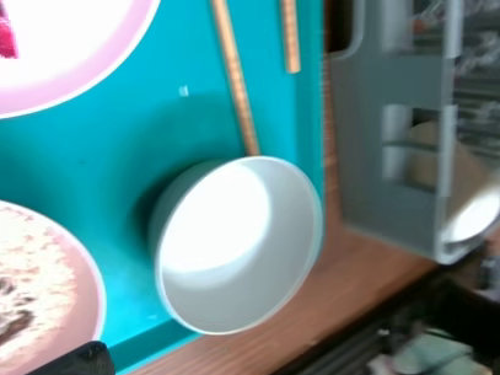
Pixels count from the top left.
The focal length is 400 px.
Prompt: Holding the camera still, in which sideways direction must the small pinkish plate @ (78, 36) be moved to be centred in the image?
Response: Right.

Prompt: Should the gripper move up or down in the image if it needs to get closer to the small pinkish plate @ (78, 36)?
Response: Up.

